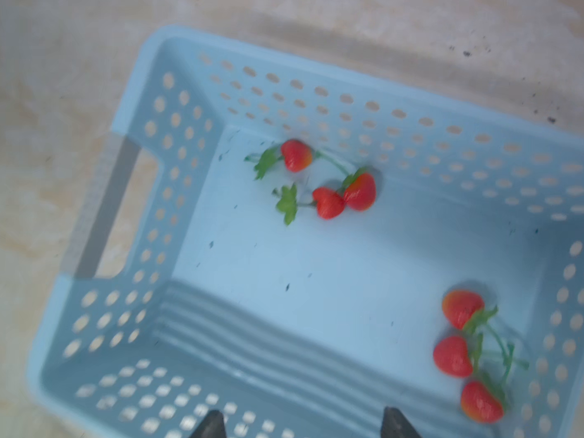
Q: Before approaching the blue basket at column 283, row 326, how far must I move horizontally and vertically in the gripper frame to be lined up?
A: 1.8 centimetres to the left / 5.8 centimetres down
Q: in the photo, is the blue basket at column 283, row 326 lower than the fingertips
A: no
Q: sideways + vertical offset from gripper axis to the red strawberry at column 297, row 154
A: 0.8 centimetres to the left / 5.4 centimetres up
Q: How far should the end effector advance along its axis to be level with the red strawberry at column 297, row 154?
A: approx. 16.0 centimetres
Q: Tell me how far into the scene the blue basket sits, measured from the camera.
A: approx. 21.7 centimetres
